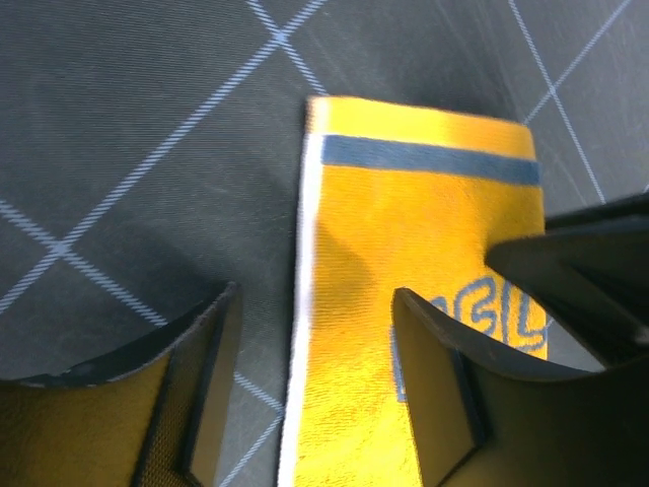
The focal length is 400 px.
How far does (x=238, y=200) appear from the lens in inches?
5.84

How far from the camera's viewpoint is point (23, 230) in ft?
0.40

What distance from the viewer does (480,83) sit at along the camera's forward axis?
0.613ft

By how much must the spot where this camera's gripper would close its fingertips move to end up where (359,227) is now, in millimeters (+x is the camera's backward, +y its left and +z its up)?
(-16, -17, 26)

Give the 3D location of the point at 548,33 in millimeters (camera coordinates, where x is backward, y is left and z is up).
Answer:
(-200, -113, 107)

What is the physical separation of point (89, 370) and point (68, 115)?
0.288ft

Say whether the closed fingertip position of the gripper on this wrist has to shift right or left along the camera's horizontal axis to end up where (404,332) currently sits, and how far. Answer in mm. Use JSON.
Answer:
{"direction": "right", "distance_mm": 28}

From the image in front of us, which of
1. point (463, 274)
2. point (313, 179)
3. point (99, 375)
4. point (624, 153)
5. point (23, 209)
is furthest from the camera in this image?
point (624, 153)

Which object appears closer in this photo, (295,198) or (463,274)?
(295,198)

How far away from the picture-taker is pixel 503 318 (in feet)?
0.68

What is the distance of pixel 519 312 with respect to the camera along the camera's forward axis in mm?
210

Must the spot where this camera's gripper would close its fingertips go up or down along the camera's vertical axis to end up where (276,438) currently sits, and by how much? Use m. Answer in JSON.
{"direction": "down", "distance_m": 0.066}

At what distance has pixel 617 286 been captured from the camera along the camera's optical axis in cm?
15.0

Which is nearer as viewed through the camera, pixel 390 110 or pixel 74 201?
pixel 74 201

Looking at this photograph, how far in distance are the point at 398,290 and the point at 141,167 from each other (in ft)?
0.32

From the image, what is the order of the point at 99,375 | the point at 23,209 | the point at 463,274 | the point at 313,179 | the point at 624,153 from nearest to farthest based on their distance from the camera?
the point at 99,375, the point at 23,209, the point at 313,179, the point at 463,274, the point at 624,153

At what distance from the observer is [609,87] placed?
22.8 cm

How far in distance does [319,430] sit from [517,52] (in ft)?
0.66

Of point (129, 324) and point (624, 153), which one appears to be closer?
point (129, 324)

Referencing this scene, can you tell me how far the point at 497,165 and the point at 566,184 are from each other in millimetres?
69

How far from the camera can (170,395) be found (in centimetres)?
7.8

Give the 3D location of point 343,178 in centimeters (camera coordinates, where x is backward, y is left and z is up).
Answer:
(-15.8, -0.7, 2.7)

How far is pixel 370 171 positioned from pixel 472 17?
0.09 metres

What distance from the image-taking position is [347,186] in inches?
6.27

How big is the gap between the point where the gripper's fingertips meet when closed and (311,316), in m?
0.02

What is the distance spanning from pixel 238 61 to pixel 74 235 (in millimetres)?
81

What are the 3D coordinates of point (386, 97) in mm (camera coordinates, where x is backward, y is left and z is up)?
(-167, -26, 62)
